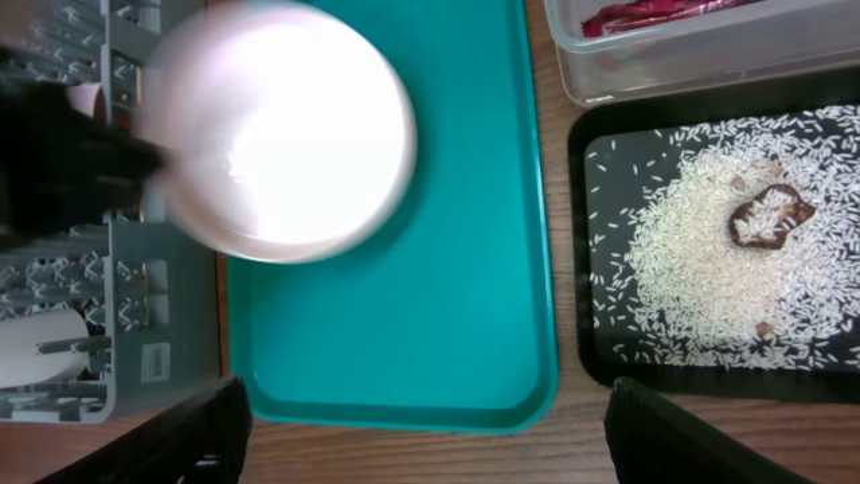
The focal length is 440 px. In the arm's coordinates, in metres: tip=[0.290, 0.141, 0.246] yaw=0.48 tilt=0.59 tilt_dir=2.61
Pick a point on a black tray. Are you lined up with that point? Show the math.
Black tray: at (810, 92)
Spot straight below the gripper: (538, 307)
Offset right in the image ≈ 0.171 m
Offset up in the image ≈ 0.143 m
Image right, in the arm's axes = (cos(yaw), sin(yaw)) = (cos(0.48), sin(0.48)) = (0.887, 0.462)
Image up, in the arm's axes = (-sin(yaw), cos(yaw)) = (-0.462, 0.887)
Move = offset right * image right + offset up * image up = 0.171 * (0.887, 0.462) + 0.143 * (-0.462, 0.887) = (0.086, 0.206) m
Target = tip + move = (0.290, 0.141) + (0.086, 0.206) = (0.376, 0.347) m
Length of the move = sqrt(0.086^2 + 0.206^2) = 0.223 m
Lined up (within 0.02 m)? 0.223 >= 0.02, so no
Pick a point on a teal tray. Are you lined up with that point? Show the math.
Teal tray: at (393, 336)
Spot straight below the gripper: (538, 307)
Offset right in the image ≈ -0.122 m
Offset up in the image ≈ -0.030 m
Image right, in the arm's axes = (cos(yaw), sin(yaw)) = (cos(0.48), sin(0.48)) = (0.887, 0.462)
Image up, in the arm's axes = (-sin(yaw), cos(yaw)) = (-0.462, 0.887)
Move = offset right * image right + offset up * image up = -0.122 * (0.887, 0.462) + (-0.030) * (-0.462, 0.887) = (-0.094, -0.083) m
Target = tip + move = (0.290, 0.141) + (-0.094, -0.083) = (0.196, 0.058) m
Length of the move = sqrt((-0.094)^2 + (-0.083)^2) = 0.125 m
Lined up (within 0.02 m)? 0.125 >= 0.02, so no
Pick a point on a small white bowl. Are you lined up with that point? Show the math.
Small white bowl: at (278, 118)
Spot straight below the gripper: (538, 307)
Offset right in the image ≈ -0.191 m
Offset up in the image ≈ 0.144 m
Image right, in the arm's axes = (cos(yaw), sin(yaw)) = (cos(0.48), sin(0.48)) = (0.887, 0.462)
Image up, in the arm's axes = (-sin(yaw), cos(yaw)) = (-0.462, 0.887)
Move = offset right * image right + offset up * image up = -0.191 * (0.887, 0.462) + 0.144 * (-0.462, 0.887) = (-0.236, 0.039) m
Target = tip + move = (0.290, 0.141) + (-0.236, 0.039) = (0.054, 0.180) m
Length of the move = sqrt((-0.236)^2 + 0.039^2) = 0.239 m
Lined up (within 0.02 m)? 0.239 >= 0.02, so no
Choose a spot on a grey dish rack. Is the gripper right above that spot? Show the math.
Grey dish rack: at (124, 270)
Spot straight below the gripper: (538, 307)
Offset right in the image ≈ -0.331 m
Offset up in the image ≈ 0.024 m
Image right, in the arm's axes = (cos(yaw), sin(yaw)) = (cos(0.48), sin(0.48)) = (0.887, 0.462)
Image up, in the arm's axes = (-sin(yaw), cos(yaw)) = (-0.462, 0.887)
Move = offset right * image right + offset up * image up = -0.331 * (0.887, 0.462) + 0.024 * (-0.462, 0.887) = (-0.305, -0.132) m
Target = tip + move = (0.290, 0.141) + (-0.305, -0.132) = (-0.015, 0.009) m
Length of the move = sqrt((-0.305)^2 + (-0.132)^2) = 0.332 m
Lined up (within 0.02 m)? 0.332 >= 0.02, so no
